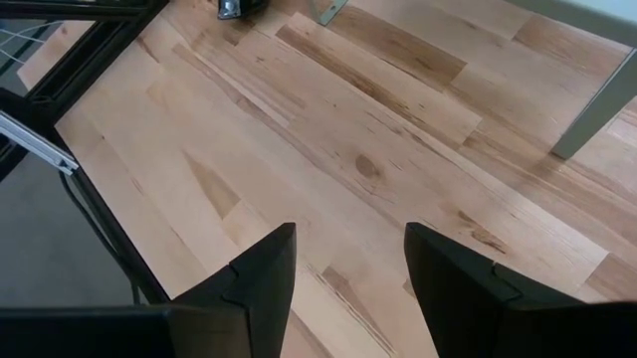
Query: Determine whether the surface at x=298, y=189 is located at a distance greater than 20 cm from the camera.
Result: Yes
